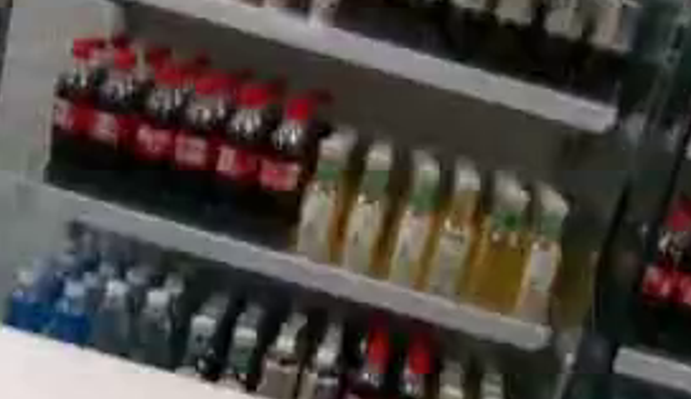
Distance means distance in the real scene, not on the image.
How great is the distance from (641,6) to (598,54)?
9.3 centimetres

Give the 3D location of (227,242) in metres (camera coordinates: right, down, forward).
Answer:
(-0.185, 0.070, 1.330)

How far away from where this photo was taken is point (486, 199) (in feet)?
4.568

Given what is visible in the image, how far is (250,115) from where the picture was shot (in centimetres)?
136.2

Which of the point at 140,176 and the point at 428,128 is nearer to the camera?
the point at 140,176

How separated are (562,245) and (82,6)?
113.4 cm

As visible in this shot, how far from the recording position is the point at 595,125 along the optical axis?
1322mm

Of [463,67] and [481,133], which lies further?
[481,133]

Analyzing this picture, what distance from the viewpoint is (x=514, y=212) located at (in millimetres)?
1336

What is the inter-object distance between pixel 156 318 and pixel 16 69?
438mm

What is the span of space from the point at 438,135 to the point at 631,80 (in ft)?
1.558

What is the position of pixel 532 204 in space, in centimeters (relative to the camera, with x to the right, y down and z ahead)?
(30.3, 1.0, 136.4)

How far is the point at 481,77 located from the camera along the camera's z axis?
1311mm

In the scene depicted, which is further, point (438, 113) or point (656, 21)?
point (438, 113)

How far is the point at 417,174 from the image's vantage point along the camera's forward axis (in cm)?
134.0

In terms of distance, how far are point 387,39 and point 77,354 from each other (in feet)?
2.825

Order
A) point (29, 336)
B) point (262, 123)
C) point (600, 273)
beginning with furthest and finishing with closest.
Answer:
point (262, 123)
point (600, 273)
point (29, 336)

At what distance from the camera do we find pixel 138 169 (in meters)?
1.398

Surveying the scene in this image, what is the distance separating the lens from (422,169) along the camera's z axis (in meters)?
1.349

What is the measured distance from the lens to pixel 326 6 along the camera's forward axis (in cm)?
134.2

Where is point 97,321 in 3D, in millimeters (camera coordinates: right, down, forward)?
(-409, 203, 1390)

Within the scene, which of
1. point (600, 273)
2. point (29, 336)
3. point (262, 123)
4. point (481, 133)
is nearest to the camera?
point (29, 336)

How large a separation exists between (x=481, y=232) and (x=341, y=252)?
0.227 meters
